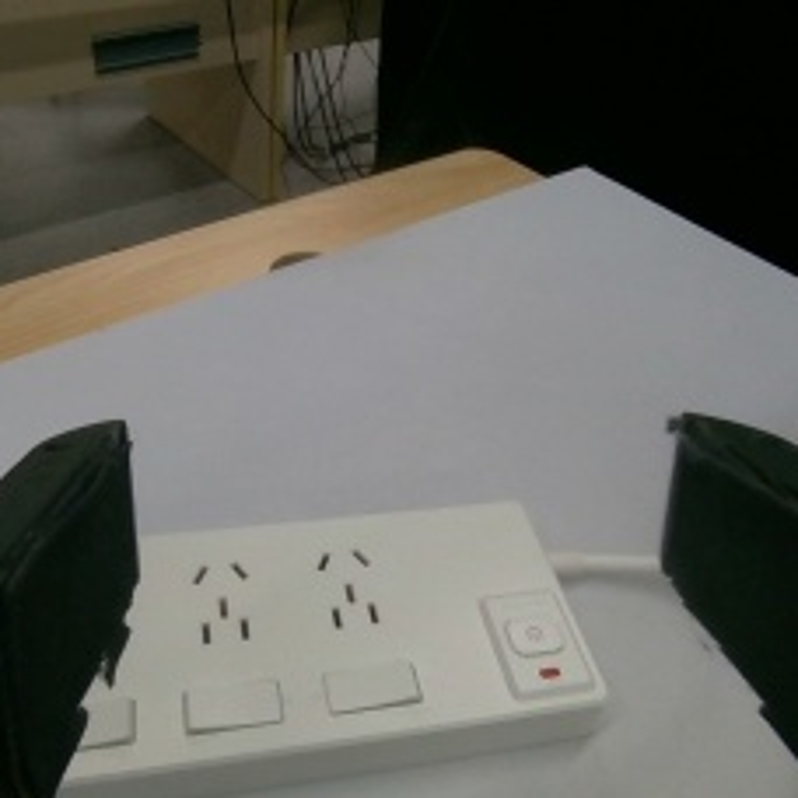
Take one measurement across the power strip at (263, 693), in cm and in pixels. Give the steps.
Physical size ~ 8.6 cm
Opposite edges: (238, 530), (278, 782)
Size in pixels = sqrt((278 - 238)**2 + (782 - 530)**2) = 255 px
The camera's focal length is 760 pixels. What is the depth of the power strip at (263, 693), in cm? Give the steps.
Depth = focal length * physical size / size in pixels = 760 * 8.6 / 255 = 25.6 cm
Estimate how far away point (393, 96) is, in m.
1.422
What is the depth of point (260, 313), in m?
0.420
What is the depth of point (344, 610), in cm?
26.0
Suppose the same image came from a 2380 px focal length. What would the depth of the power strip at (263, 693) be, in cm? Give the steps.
Depth = focal length * physical size / size in pixels = 2380 * 8.6 / 255 = 80.3 cm
